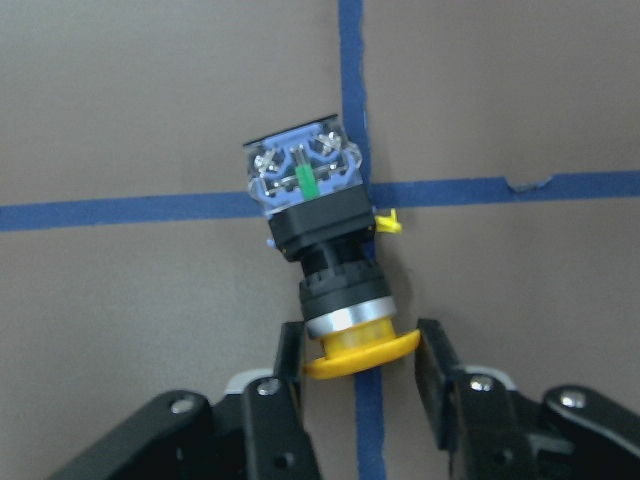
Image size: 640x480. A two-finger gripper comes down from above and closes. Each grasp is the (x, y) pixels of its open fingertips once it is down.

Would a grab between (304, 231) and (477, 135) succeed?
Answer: No

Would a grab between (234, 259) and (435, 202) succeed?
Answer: Yes

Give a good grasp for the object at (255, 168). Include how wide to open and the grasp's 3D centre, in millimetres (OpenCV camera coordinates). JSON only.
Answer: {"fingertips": [[254, 270], [420, 202]], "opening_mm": 63, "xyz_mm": [3, -1, 164]}

